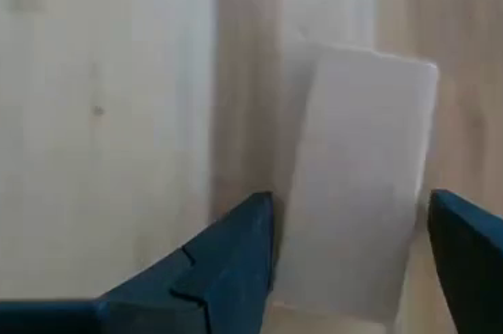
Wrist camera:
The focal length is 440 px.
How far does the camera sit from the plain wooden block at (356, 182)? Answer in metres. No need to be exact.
The depth is 0.11m.

